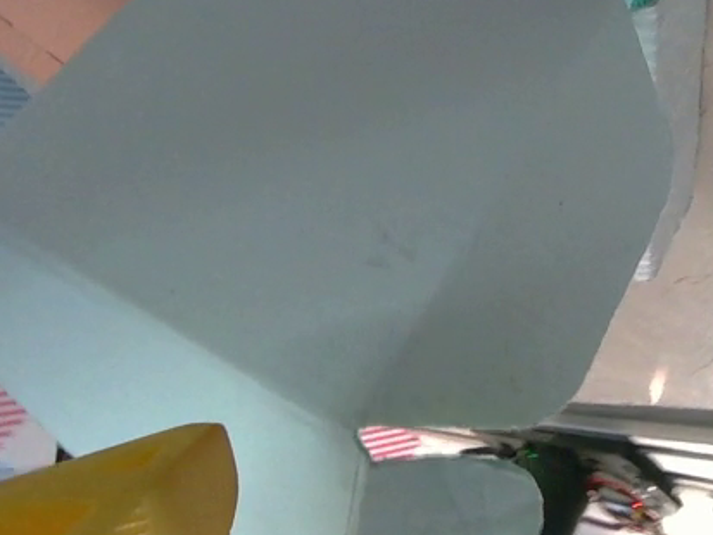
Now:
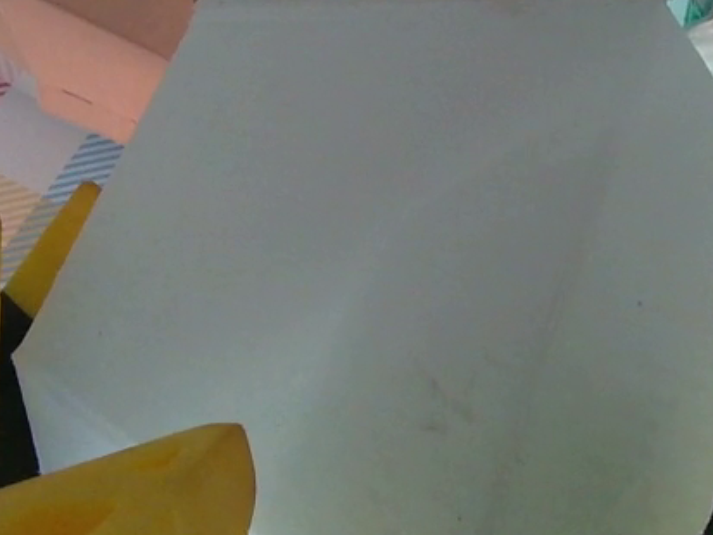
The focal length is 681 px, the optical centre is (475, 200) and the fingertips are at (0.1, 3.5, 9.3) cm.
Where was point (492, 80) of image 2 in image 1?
[470, 21]
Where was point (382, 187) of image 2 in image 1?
[359, 85]
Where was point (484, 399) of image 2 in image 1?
[426, 248]
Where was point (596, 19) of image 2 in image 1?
out of view
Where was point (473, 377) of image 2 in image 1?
[419, 230]
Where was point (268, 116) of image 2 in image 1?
[257, 22]
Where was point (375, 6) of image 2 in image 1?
out of view
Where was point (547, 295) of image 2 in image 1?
[491, 176]
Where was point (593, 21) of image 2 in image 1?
out of view
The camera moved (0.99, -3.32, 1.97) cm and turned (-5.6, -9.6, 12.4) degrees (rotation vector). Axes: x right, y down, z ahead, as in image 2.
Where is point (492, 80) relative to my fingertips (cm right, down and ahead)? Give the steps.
In image 1: (470, 21)
Lens distortion: small
With the camera's turn undone = (470, 21) rotated by (5.6, 9.6, -12.4) degrees = (538, -61)
Parallax in y = -61 - 80 = -141 px
Pixels from centre = -61 - 200 = -261 px
Depth = (focal length × move down - pixels from centre × move ahead) / parallax = (681 × (-3.32) - (-261) × 1.97) / (-141) = (-2260.92 - (-514.17)) / (-141) = -1746.75 / (-141) = 12.4 cm
Right of the camera = (x - centre x) × depth / focal length = (492 - 475) × 12.4 / 681 = 0.3 cm
Down from the camera = (y - centre y) × depth / focal length = (80 - 200) × 12.4 / 681 = -2.2 cm
From the fingertips = (right, down, depth) - fingertips = (0.3, -2.2, 12.4) - (0.1, 3.5, 9.3) = (0.2, -5.7, 3.1) cm
Would closing now pinch that exact spot? no
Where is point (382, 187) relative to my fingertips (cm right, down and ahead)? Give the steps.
In image 1: (359, 85)
Lens distortion: small
With the camera's turn undone = (359, 85) rotated by (5.6, 9.6, -12.4) degrees = (443, 34)
Parallax in y = 34 - 187 = -153 px
Pixels from centre = 34 - 200 = -166 px
Depth = (focal length × move down - pixels from centre × move ahead) / parallax = (681 × (-3.32) - (-166) × 1.97) / (-153) = (-2260.92 - (-327.02)) / (-153) = -1933.9 / (-153) = 12.6 cm
Right of the camera = (x - centre x) × depth / focal length = (382 - 475) × 12.6 / 681 = -1.7 cm
Down from the camera = (y - centre y) × depth / focal length = (187 - 200) × 12.6 / 681 = -0.2 cm
From the fingertips = (right, down, depth) - fingertips = (-1.7, -0.2, 12.6) - (0.1, 3.5, 9.3) = (-1.8, -3.7, 3.3) cm
Would closing now pinch that exact spot? no
